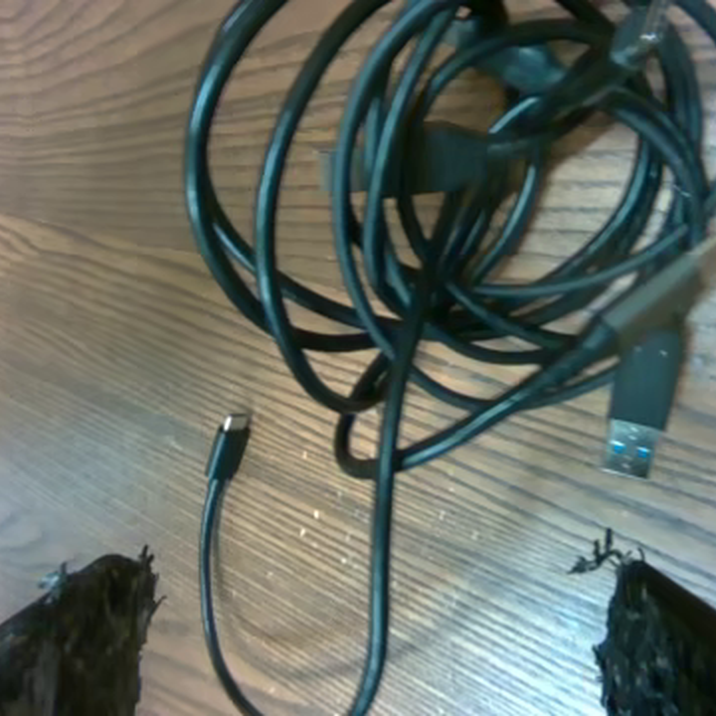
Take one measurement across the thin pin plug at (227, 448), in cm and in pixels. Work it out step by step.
Actual size ≈ 2.9 cm
Opposite edges: (217, 480), (239, 414)
Apparent size = √((239 − 217)² + (480 − 414)²) = 70 px
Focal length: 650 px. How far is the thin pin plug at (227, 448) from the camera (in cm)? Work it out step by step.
Distance = focal length × actual size ÷ apparent size = 650 × 2.9 ÷ 70 = 26.9 cm
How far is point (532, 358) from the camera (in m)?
0.180
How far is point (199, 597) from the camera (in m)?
0.280
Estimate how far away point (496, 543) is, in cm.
20.5
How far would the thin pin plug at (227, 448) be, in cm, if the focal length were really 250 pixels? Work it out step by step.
Distance = focal length × actual size ÷ apparent size = 250 × 2.9 ÷ 70 = 10.4 cm
